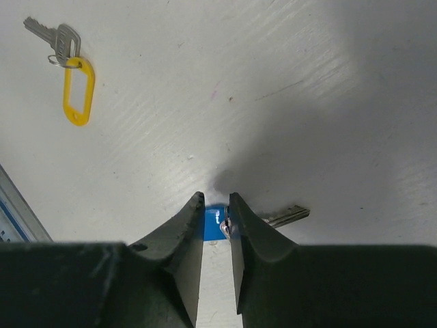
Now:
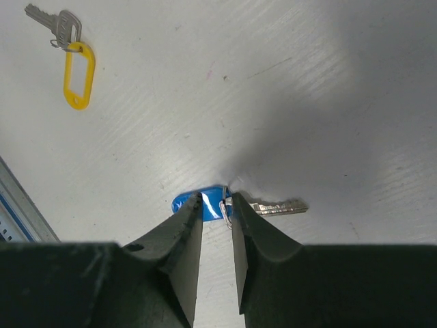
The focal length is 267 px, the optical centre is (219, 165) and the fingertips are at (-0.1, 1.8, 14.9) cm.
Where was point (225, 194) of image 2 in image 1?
[227, 214]
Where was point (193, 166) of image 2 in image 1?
[196, 188]
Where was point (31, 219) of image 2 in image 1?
[34, 231]
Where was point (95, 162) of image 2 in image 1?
[95, 180]
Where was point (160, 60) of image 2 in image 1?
[162, 78]
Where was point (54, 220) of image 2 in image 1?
[56, 234]
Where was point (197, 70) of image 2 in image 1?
[201, 89]
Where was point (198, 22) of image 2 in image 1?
[202, 40]
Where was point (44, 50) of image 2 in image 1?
[43, 64]
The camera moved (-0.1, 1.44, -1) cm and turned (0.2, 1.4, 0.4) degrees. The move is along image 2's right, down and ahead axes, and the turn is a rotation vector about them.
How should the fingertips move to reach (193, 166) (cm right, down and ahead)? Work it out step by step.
In image 1: (196, 188)
Lens distortion: small
Without the rotation = (196, 188) rotated by (-0.2, -1.4, -0.4) degrees = (190, 189)
Disparity in y = 189 - 166 = 23 px
Pixels from centre = 189 - 165 = 24 px
Depth = (focal length × move down - pixels from centre × move ahead) / disparity = (267 × 1.44 - 24 × (-1)) / 23 = (384.48 - (-24)) / 23 = 408.48 / 23 = 17.8 cm
Right of the camera = (x - centre x) × depth / focal length = (193 - 219) × 17.8 / 267 = -1.7 cm
Down from the camera = (y - centre y) × depth / focal length = (166 - 165) × 17.8 / 267 = 0.1 cm
Offset = (right, down, depth) - fingertips = (-1.7, 0.1, 17.8) - (-0.1, 1.8, 14.9) = (-1.6, -1.7, 2.9) cm
Between the fingers? no
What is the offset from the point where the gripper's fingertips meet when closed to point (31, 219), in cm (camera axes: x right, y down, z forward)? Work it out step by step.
In image 1: (34, 231)
Lens distortion: small
Without the rotation = (34, 231) rotated by (-0.2, -1.4, -0.4) degrees = (24, 234)
Disparity in y = 234 - 219 = 15 px
Pixels from centre = 234 - 165 = 69 px
Depth = (focal length × move down - pixels from centre × move ahead) / disparity = (267 × 1.44 - 69 × (-1)) / 15 = (384.48 - (-69)) / 15 = 453.48 / 15 = 30.2 cm
Right of the camera ≈ -21.6 cm
Down from the camera ≈ 6.2 cm
Offset = (right, down, depth) - fingertips = (-21.6, 6.2, 30.2) - (-0.1, 1.8, 14.9) = (-21.5, 4.4, 15.3) cm
Between the fingers? no
